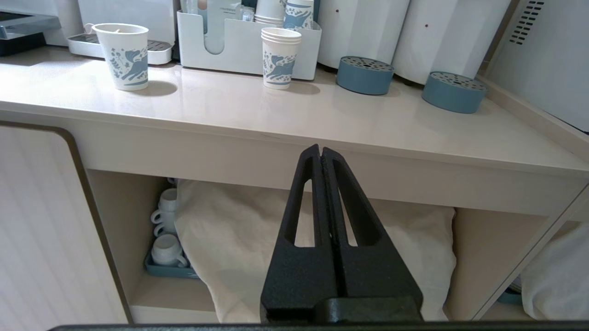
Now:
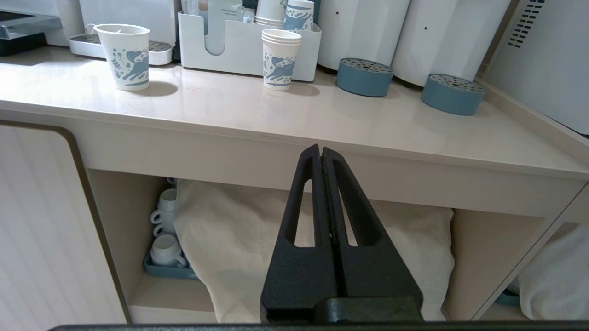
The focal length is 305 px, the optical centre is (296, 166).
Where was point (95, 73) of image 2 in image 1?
[94, 73]
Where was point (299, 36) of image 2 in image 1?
[299, 34]
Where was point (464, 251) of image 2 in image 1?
[466, 249]
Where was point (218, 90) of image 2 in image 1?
[218, 90]
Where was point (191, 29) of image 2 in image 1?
[190, 28]
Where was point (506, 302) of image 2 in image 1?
[509, 301]
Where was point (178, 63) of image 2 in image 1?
[178, 62]
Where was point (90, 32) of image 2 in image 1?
[88, 32]
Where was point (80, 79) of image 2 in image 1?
[79, 79]
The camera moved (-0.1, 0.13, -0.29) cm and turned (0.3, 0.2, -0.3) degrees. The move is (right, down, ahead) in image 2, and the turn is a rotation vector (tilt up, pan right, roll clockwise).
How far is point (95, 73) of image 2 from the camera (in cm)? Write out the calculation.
In image 1: (94, 73)
Lens distortion: small
Without the rotation = (94, 73) rotated by (-0.3, -0.2, 0.3) degrees = (93, 73)
Parallax in x = 93 - 95 = -2 px, too small to triangulate
Depth ≈ 53.5 cm
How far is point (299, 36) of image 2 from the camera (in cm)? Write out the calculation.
In image 1: (299, 34)
Lens distortion: small
Without the rotation = (299, 34) rotated by (-0.3, -0.2, 0.3) degrees = (299, 36)
Parallax in x = 299 - 299 = 0 px, too small to triangulate
Depth ≈ 57.2 cm
